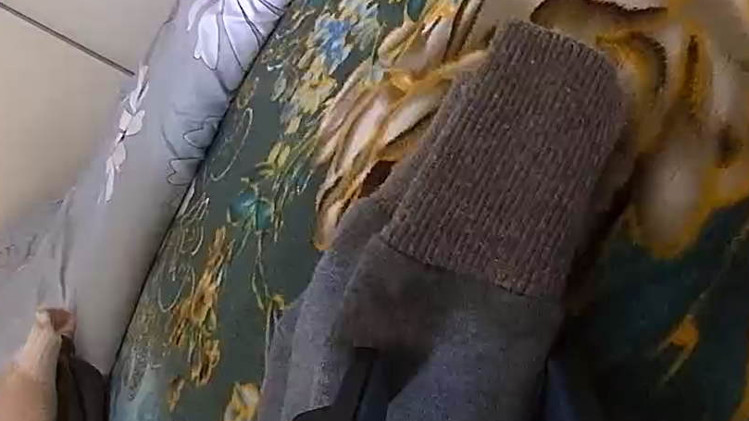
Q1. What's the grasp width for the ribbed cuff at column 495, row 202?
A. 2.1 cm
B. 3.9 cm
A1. B

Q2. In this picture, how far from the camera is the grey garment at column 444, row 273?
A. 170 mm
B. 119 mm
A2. B

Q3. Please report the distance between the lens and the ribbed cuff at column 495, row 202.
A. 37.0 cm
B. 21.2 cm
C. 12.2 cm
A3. C

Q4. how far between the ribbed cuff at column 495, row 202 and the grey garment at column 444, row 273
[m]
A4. 0.019 m

